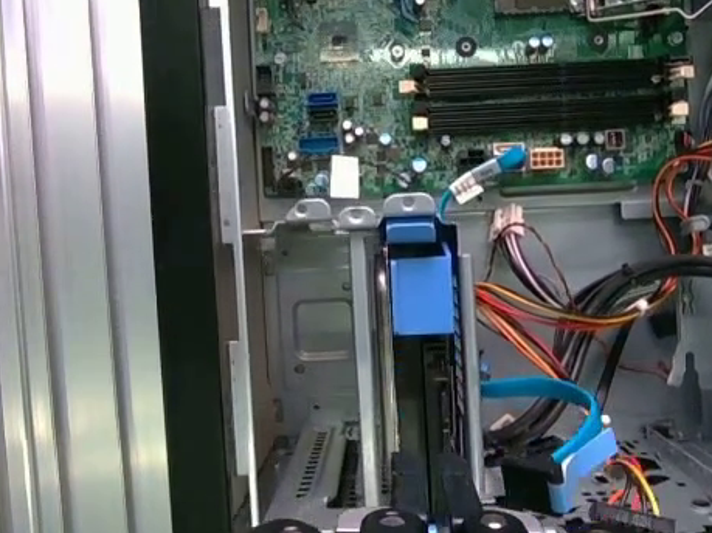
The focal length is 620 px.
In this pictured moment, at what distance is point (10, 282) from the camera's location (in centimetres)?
38.0

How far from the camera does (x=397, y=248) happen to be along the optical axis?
0.212 meters

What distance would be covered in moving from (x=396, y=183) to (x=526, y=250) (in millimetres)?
86

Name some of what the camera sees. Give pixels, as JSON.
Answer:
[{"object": "cables", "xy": [565, 318]}]

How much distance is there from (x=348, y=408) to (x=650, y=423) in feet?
0.599

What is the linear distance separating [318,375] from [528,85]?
0.207 metres

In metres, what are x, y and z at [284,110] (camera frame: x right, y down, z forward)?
(-0.041, -0.089, 0.350)

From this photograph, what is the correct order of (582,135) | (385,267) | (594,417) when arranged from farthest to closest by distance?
1. (582,135)
2. (385,267)
3. (594,417)

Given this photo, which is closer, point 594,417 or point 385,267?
point 594,417

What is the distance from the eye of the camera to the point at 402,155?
0.347 meters

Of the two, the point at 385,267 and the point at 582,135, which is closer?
the point at 385,267

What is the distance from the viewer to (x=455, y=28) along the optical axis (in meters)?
0.343

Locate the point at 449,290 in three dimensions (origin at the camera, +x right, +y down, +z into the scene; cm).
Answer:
(3.2, 0.8, 21.0)

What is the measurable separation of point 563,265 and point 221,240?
0.229 m

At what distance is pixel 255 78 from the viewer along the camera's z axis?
34.7cm

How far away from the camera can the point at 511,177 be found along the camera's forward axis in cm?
34.6

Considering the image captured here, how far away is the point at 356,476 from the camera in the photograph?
0.285 m

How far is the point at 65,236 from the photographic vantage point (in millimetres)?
378
